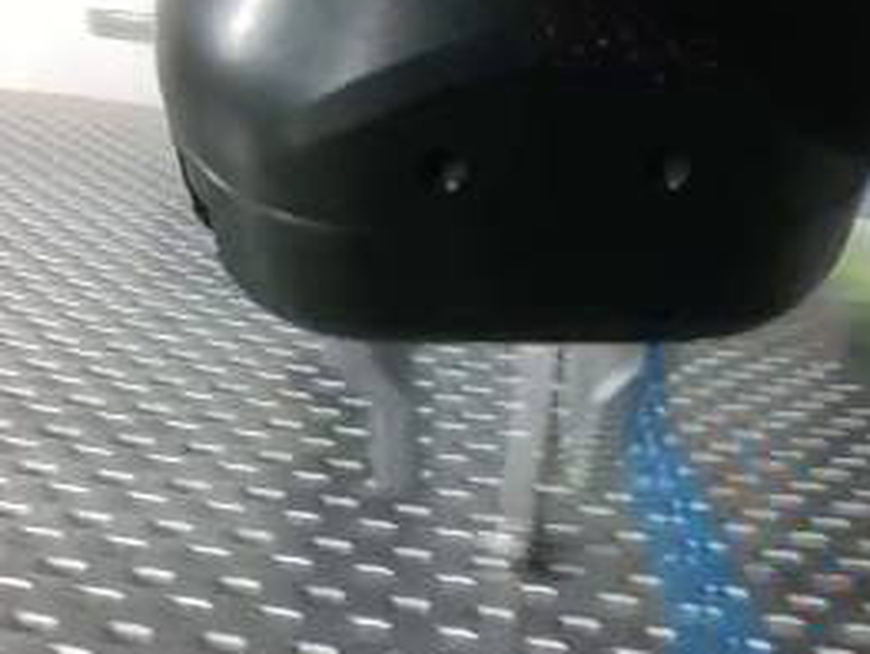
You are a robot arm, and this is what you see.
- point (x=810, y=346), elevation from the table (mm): 0
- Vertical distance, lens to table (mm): 148
